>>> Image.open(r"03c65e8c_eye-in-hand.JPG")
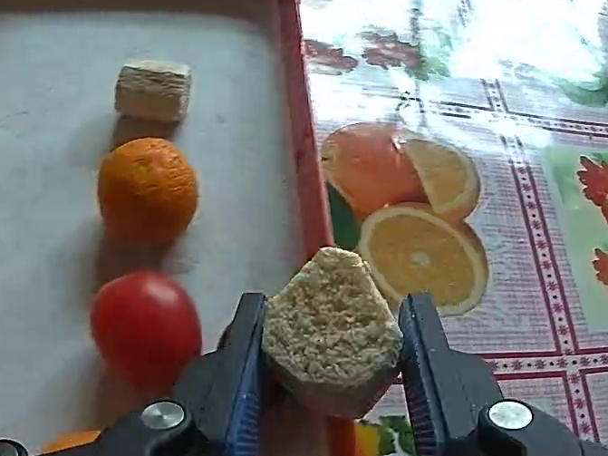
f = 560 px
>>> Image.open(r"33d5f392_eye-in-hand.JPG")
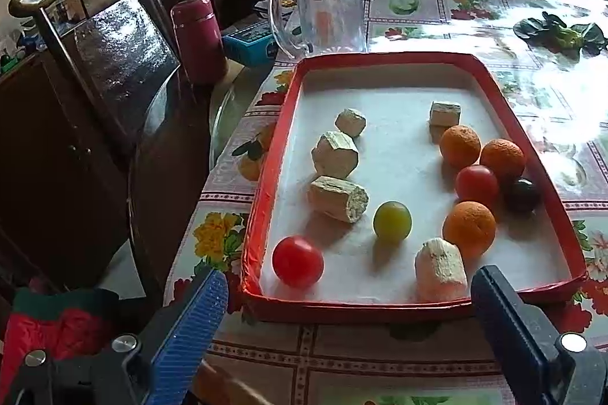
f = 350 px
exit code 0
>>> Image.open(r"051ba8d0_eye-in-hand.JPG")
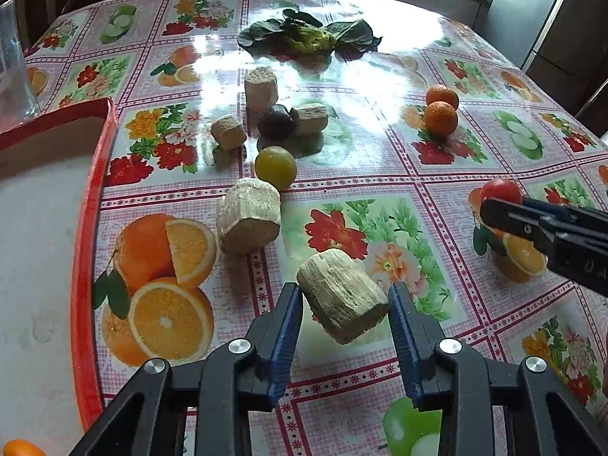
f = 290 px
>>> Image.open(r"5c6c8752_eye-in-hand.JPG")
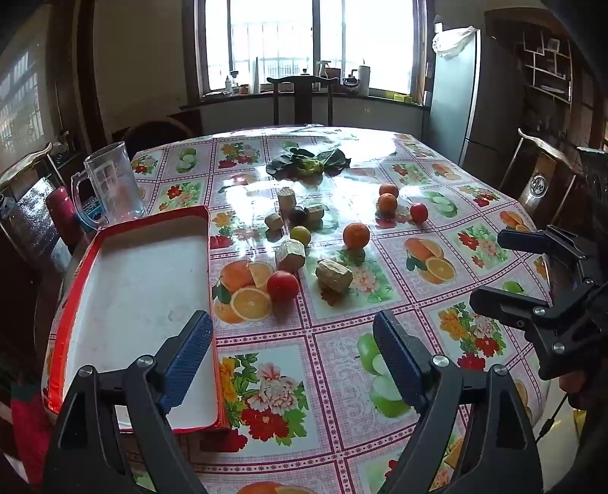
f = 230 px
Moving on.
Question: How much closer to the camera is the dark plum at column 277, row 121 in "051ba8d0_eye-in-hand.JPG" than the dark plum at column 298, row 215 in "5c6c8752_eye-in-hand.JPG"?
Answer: 5.3 inches

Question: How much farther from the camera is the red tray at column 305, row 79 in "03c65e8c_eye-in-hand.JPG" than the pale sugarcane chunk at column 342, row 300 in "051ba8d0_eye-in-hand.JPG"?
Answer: 3.8 inches

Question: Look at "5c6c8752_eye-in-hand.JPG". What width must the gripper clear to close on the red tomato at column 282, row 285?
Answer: 1.3 inches

